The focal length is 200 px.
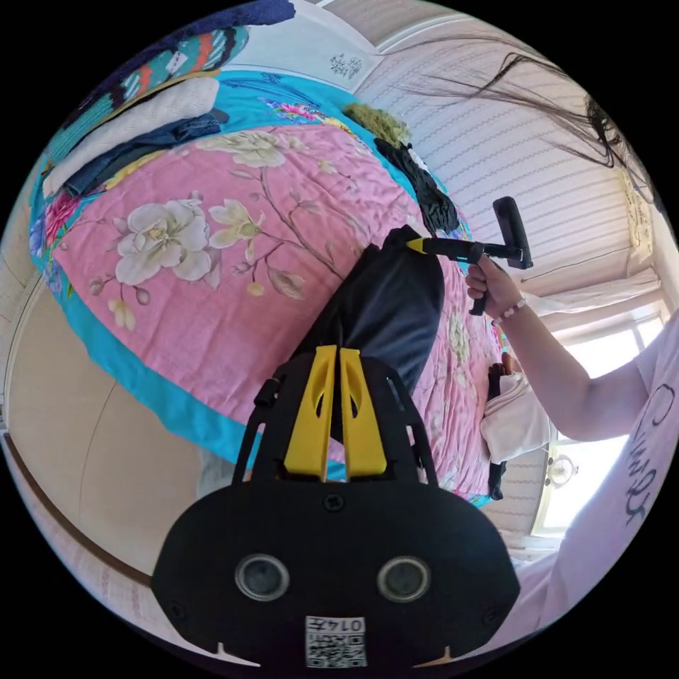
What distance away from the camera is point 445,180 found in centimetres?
155.6

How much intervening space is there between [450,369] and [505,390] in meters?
0.593

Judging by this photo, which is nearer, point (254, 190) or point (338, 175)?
point (254, 190)

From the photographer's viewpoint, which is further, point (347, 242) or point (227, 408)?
point (347, 242)

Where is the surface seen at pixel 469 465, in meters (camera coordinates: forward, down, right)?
(0.672, 0.518, 0.552)

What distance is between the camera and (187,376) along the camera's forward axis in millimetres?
214

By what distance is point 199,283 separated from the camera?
0.728ft

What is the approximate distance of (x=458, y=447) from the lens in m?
0.610

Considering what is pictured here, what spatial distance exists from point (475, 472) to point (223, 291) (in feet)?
3.870

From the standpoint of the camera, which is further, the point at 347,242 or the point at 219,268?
the point at 347,242

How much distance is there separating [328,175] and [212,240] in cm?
40.3

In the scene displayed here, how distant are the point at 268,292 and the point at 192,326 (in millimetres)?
121

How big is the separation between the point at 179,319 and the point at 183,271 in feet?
0.215

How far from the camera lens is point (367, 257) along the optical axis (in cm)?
38.6

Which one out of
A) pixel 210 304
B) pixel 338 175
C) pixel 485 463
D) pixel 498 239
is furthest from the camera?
pixel 498 239

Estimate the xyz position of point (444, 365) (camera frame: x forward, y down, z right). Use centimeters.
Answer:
(62.2, 6.2, 34.6)

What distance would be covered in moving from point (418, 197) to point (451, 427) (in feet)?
3.668

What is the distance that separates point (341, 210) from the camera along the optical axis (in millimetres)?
421

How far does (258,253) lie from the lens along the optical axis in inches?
10.90

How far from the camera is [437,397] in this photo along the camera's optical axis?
0.558 meters

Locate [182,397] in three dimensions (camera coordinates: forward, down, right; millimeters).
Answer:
(215, 69, -220)

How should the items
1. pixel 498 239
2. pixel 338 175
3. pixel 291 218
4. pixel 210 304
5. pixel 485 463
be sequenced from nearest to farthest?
1. pixel 210 304
2. pixel 291 218
3. pixel 338 175
4. pixel 485 463
5. pixel 498 239

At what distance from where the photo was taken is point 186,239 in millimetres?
205
